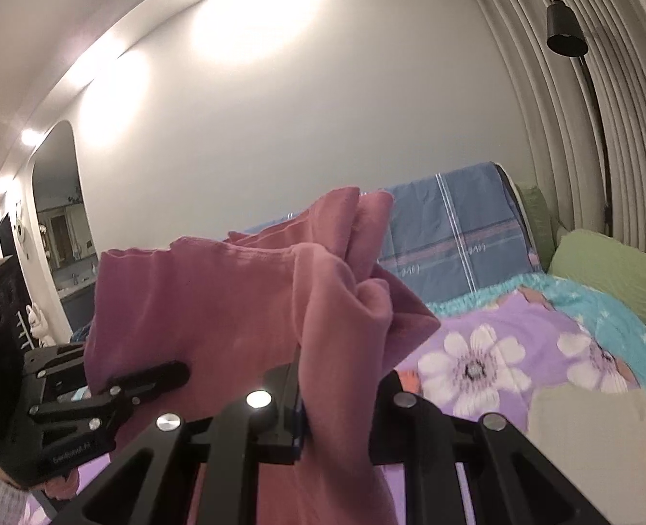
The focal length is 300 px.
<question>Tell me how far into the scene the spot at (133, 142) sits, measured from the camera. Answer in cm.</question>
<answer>I'd say 148.2 cm.</answer>
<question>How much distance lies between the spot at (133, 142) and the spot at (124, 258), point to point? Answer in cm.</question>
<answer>About 184.3 cm apart.</answer>
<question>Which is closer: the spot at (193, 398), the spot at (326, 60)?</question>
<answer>Pretty sure it's the spot at (193, 398).</answer>
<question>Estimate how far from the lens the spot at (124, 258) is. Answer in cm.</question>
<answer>17.6 cm, roughly.</answer>
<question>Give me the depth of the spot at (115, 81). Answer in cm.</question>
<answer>Roughly 139.5 cm.</answer>
